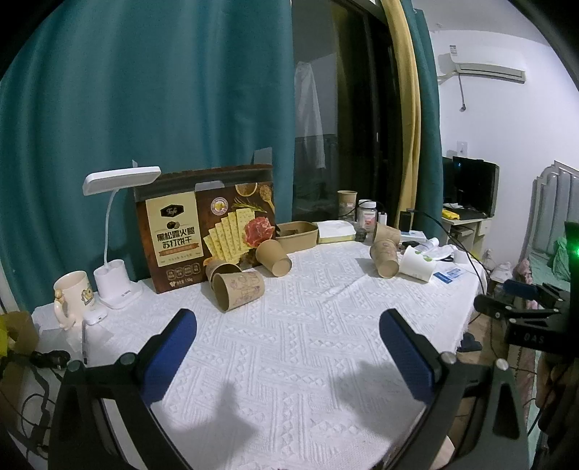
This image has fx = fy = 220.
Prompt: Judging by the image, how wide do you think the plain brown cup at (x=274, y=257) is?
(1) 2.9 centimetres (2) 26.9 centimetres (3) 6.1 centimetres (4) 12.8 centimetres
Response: 3

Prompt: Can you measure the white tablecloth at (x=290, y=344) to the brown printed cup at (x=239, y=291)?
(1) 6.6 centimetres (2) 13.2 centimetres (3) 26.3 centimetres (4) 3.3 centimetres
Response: 2

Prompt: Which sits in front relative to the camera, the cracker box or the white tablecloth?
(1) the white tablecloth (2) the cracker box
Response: 1

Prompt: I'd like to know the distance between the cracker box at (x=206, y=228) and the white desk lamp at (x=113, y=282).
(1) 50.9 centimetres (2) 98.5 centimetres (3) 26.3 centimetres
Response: 3

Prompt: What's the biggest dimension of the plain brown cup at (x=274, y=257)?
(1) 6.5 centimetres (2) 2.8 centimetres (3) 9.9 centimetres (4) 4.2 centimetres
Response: 3

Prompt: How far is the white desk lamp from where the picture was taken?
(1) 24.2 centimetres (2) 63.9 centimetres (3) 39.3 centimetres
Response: 3

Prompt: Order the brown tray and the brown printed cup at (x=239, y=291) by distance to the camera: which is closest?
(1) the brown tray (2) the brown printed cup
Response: 2

